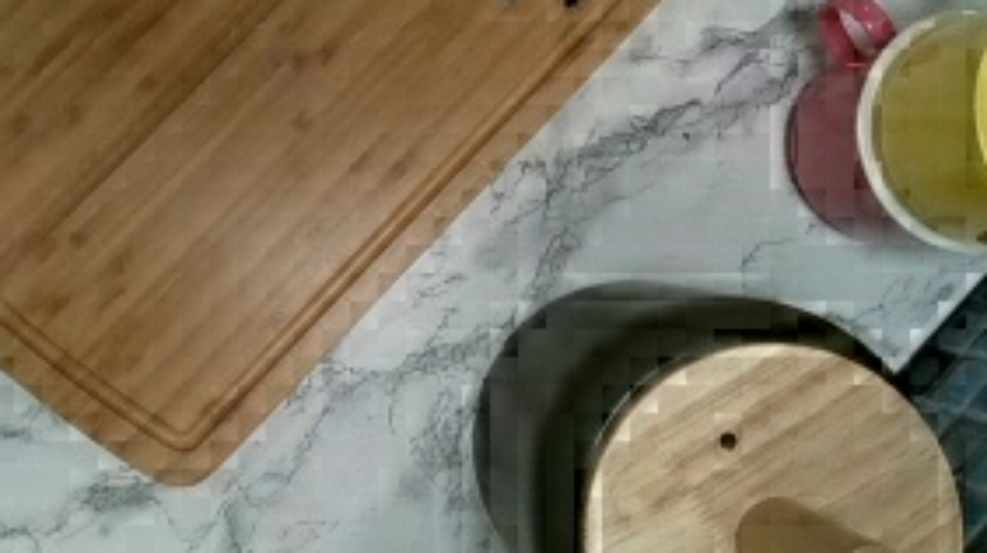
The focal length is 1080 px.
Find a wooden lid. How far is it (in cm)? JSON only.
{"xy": [771, 425], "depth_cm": 39.7}
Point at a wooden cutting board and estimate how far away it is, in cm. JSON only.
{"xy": [148, 92], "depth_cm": 52.5}
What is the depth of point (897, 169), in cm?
47.0
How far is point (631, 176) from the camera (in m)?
0.556
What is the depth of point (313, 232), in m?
0.531
